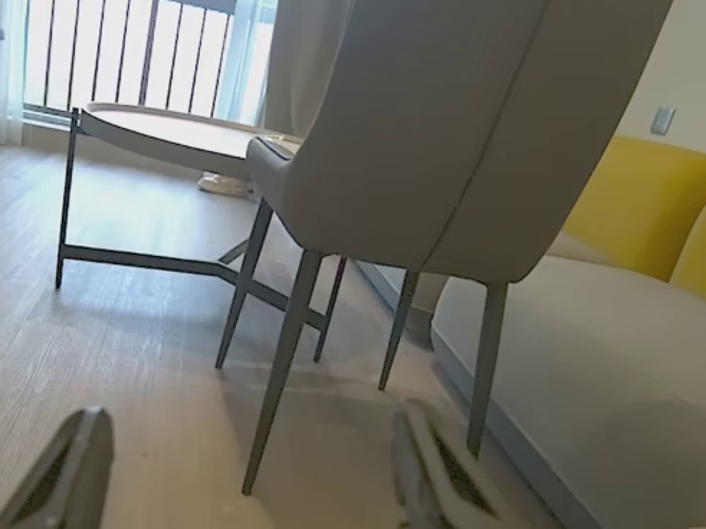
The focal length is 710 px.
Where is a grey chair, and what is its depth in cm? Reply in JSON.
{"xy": [463, 84], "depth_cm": 89.9}
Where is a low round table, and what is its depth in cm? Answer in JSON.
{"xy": [160, 134], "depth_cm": 155.5}
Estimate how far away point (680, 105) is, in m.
2.499
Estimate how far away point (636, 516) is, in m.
1.000
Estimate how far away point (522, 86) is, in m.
0.902
